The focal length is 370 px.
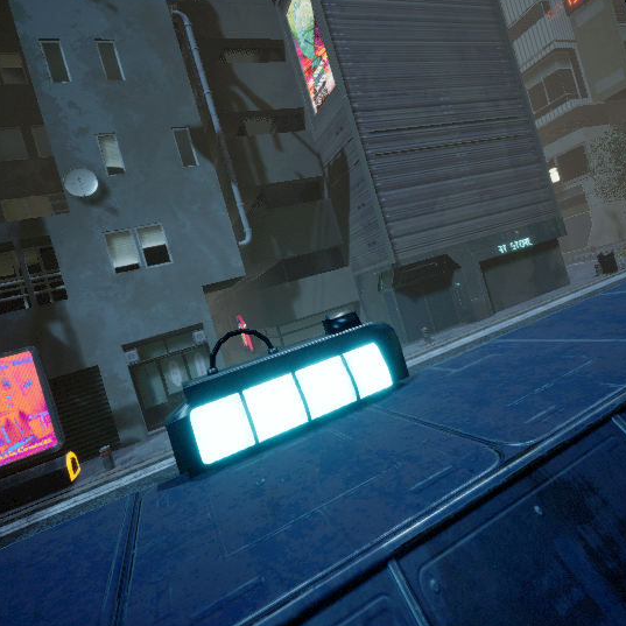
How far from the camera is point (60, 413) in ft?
34.4

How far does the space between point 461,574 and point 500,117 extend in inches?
741

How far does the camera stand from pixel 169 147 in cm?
1195

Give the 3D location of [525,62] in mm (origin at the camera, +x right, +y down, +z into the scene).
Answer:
(19386, -22951, 33356)

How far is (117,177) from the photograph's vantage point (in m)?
11.3

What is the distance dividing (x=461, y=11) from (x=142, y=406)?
1963cm

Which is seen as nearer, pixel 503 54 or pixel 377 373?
pixel 377 373

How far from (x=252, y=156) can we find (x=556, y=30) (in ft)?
111

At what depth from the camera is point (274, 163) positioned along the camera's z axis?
14868 millimetres

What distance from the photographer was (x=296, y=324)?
50.1 ft

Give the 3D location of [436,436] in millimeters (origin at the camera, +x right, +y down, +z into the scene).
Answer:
(478, 475, 1461)

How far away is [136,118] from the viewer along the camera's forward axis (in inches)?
458

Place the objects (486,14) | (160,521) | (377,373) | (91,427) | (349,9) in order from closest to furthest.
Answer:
1. (160,521)
2. (377,373)
3. (91,427)
4. (349,9)
5. (486,14)

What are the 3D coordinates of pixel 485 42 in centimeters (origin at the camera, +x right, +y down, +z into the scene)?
(740, -1163, 1564)

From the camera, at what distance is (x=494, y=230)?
15.0 metres

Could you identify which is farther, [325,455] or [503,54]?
[503,54]

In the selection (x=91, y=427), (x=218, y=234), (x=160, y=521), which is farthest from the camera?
(x=218, y=234)

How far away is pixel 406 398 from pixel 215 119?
13.4 meters

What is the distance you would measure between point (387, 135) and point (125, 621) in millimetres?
14714

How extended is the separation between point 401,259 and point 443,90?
290 inches

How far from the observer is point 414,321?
14189mm

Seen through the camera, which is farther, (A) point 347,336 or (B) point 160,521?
(A) point 347,336

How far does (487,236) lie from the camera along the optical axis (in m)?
14.8
